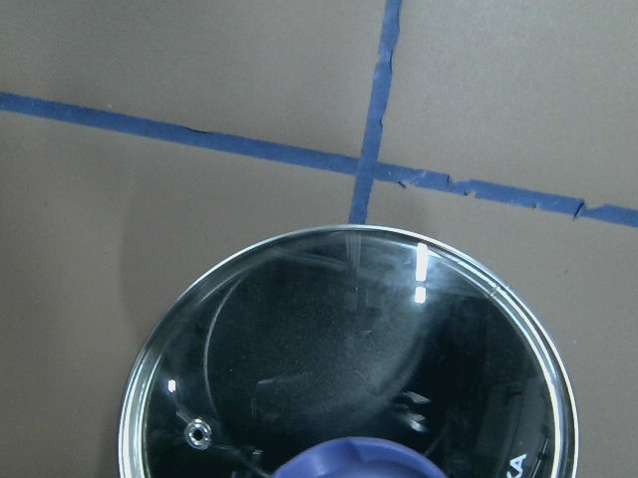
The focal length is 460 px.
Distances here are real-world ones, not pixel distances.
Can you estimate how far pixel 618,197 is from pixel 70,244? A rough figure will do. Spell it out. thirty-two centimetres
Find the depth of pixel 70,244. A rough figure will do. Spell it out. twenty-six centimetres
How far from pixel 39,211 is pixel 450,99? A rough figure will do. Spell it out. twenty-four centimetres
